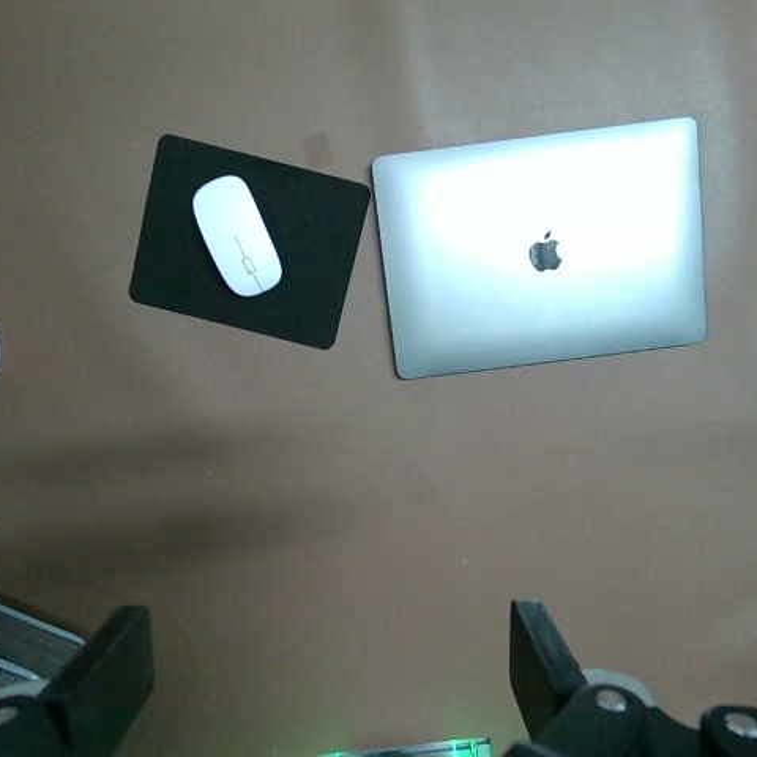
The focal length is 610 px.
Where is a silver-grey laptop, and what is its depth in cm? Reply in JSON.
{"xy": [536, 248], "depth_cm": 57.9}
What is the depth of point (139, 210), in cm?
58.3
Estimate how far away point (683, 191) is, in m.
0.57
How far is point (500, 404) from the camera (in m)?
0.61
